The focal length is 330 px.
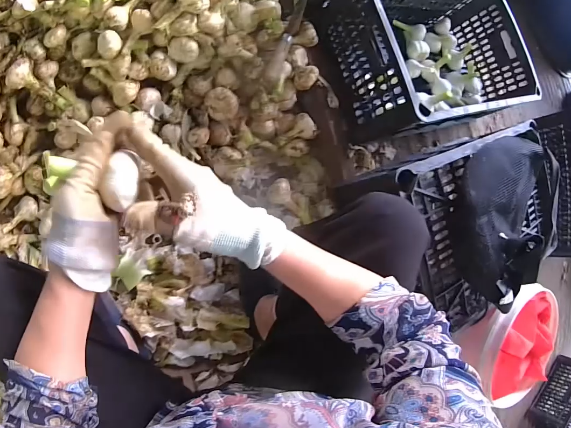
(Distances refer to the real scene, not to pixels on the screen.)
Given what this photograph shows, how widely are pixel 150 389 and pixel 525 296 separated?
0.65 m

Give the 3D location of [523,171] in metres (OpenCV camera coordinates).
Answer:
(0.395, -0.059, 0.443)

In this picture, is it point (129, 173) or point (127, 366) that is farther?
point (127, 366)

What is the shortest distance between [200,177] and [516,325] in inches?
21.73

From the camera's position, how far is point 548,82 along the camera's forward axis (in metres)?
0.92

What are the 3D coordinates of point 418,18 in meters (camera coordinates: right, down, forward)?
(0.323, -0.453, 0.641)

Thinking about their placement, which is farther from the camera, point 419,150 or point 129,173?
point 419,150

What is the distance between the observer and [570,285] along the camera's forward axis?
0.95m

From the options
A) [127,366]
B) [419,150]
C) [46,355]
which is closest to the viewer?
[46,355]

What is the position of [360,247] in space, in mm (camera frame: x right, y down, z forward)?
(84, 39, 367)

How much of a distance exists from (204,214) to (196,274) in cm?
38.8

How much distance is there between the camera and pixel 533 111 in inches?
34.16

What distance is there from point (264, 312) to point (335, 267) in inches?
13.14

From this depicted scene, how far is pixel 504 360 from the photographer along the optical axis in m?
0.43

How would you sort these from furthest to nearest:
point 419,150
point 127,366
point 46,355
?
point 419,150
point 127,366
point 46,355

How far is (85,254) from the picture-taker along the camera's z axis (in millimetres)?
242

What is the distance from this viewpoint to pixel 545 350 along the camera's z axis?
21.59 inches

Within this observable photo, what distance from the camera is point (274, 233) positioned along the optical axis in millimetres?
291

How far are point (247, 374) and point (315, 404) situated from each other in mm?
267

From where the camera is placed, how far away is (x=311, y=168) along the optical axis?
0.72 m

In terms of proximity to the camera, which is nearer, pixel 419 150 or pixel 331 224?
pixel 331 224

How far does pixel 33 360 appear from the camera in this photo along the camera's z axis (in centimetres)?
21.5

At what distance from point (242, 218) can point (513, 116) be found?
3.194 ft
